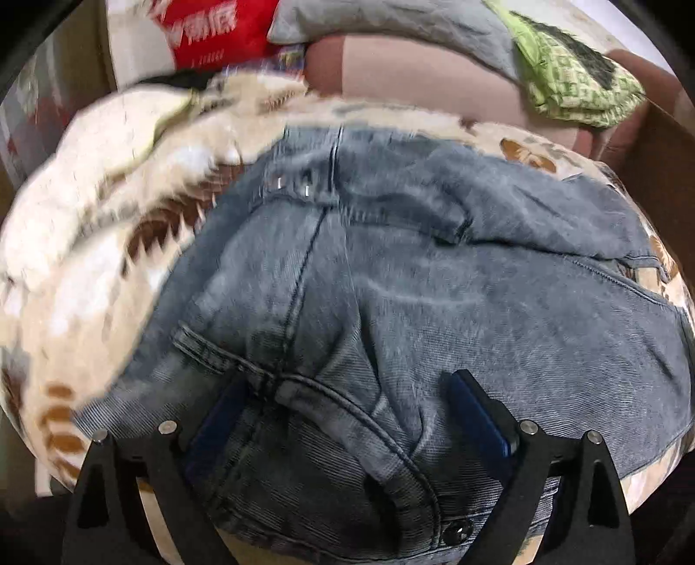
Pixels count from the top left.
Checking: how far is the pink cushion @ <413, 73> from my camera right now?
The range from the camera to the pink cushion @ <413, 73> is 416 millimetres.
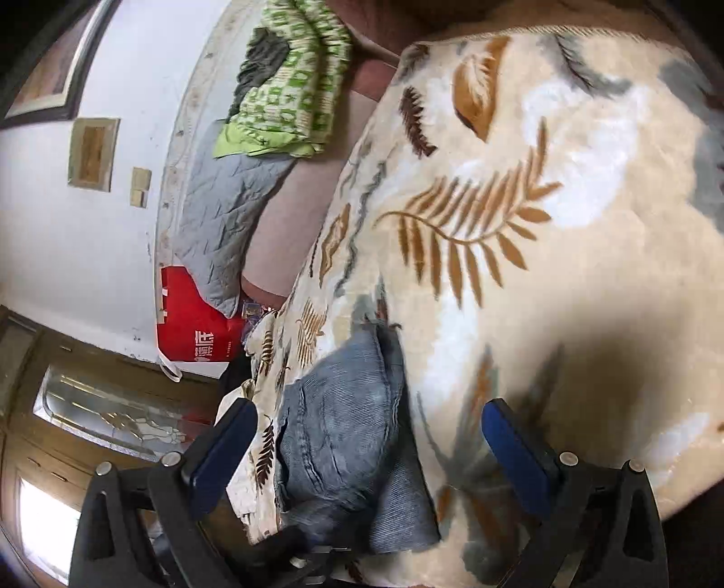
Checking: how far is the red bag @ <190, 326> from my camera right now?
The range from the camera to the red bag @ <190, 326> is 816 millimetres.
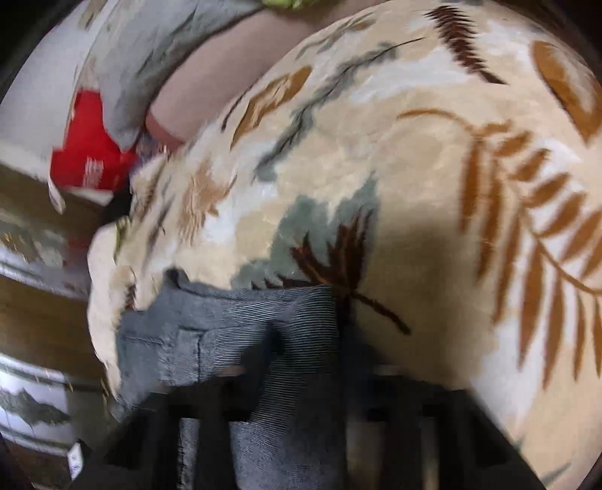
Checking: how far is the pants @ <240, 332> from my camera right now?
The range from the camera to the pants @ <240, 332> is 140 millimetres.
